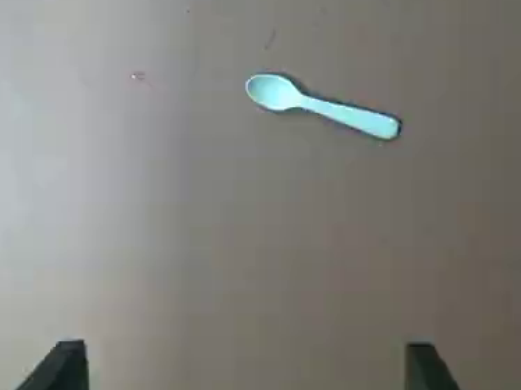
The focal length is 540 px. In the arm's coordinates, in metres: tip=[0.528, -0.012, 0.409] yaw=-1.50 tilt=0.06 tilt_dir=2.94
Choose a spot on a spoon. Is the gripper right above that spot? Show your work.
Spoon: pixel (270, 91)
Where the gripper would land: (279, 144)
Offset right in the image ≈ -0.008 m
Offset up in the image ≈ 0.055 m
Image right, in the arm's axes = (cos(yaw), sin(yaw)) = (cos(-1.50), sin(-1.50)) = (0.071, -0.997)
Image up, in the arm's axes = (-sin(yaw), cos(yaw)) = (0.997, 0.071)
Move = offset right × image right + offset up × image up = -0.008 × (0.071, -0.997) + 0.055 × (0.997, 0.071) = (0.054, 0.012) m
Goal = tip + move = (0.528, -0.012) + (0.054, 0.012) = (0.582, 0.000) m
Distance to move = √(0.054² + 0.012²) = 0.055 m
Lined up (within 0.02 m)? 0.055 ≥ 0.02, so no
